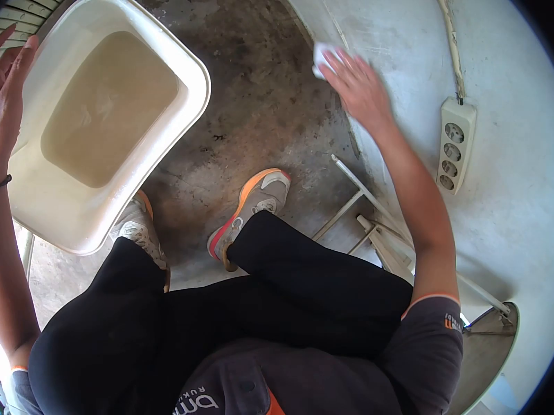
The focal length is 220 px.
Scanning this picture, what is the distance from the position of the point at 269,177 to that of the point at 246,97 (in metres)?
0.180

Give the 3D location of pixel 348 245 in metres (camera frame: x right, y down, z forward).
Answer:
(0.366, 0.191, 1.037)

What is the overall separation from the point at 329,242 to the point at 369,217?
24.4 centimetres

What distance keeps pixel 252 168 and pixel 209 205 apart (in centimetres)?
13.5

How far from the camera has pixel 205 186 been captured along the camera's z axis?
0.461 m

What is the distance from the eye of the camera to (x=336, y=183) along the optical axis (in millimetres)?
688

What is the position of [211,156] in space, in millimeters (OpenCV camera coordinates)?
(-136, -108, 426)

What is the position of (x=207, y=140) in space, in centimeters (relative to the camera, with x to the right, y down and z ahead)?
(-13.8, -13.8, 40.4)

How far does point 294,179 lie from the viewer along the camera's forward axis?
58.5 centimetres

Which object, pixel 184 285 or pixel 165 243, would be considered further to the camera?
pixel 184 285

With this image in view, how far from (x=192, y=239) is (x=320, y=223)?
453 millimetres

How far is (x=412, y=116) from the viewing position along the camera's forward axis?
335 millimetres

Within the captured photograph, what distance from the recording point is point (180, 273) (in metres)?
0.565

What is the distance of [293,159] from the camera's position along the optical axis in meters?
0.544

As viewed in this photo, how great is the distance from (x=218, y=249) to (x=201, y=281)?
209 millimetres

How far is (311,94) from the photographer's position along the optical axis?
458 mm

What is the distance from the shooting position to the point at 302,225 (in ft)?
2.390

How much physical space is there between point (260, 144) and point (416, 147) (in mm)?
358

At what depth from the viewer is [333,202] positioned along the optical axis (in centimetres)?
73.8
